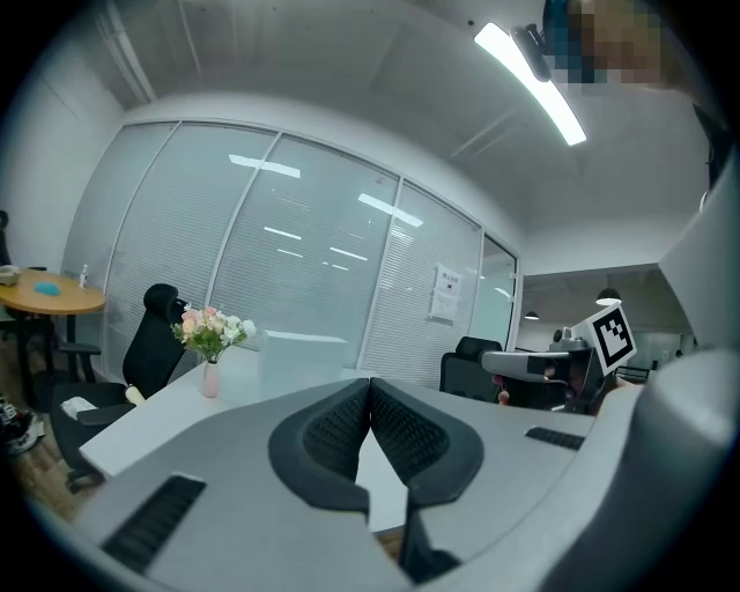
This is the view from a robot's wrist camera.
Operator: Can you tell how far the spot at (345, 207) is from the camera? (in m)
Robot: 1.264 m
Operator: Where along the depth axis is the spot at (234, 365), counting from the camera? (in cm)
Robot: 73.4 cm
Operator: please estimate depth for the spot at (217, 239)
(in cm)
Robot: 94.6 cm
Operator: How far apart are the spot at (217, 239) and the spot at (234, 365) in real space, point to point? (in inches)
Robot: 32.9 in
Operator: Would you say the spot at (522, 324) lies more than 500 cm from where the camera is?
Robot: No
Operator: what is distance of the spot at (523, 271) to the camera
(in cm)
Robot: 217.4 cm
